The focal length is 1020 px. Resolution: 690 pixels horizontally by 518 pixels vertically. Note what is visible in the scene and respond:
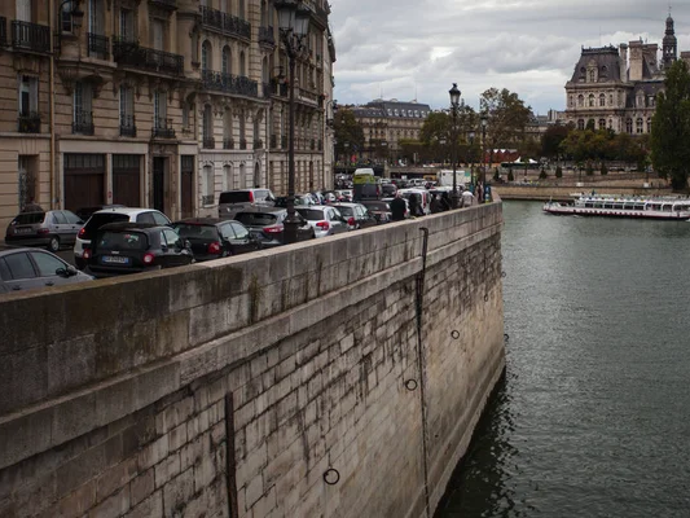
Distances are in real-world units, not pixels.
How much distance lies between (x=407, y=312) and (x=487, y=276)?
11346 mm

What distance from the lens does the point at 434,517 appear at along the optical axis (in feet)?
56.7

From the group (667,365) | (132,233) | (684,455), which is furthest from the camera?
(667,365)

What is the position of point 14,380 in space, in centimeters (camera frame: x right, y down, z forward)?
(-196, 72, 603)

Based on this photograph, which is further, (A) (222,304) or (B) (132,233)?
(B) (132,233)

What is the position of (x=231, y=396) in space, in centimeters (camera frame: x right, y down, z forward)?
(-100, 120, 890)

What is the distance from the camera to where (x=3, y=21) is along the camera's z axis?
28987 mm

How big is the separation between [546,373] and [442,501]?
11.0 metres

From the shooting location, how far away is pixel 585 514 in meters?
18.1

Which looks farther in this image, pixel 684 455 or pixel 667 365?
pixel 667 365

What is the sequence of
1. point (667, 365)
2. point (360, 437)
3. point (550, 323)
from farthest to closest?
point (550, 323) > point (667, 365) > point (360, 437)

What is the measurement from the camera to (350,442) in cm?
1270

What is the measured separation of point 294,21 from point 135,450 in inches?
488

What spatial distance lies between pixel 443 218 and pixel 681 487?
22.4 ft

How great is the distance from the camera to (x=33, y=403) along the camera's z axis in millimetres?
6205

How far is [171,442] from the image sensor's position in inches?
310

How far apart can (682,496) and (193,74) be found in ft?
94.5

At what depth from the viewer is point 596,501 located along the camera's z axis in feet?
61.4

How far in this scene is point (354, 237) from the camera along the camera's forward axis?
13236mm

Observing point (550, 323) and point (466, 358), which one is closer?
point (466, 358)

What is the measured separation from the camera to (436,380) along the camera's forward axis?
1875cm

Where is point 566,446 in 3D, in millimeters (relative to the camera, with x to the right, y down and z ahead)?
(4714, 3984, 21780)

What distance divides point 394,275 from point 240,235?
27.1 feet
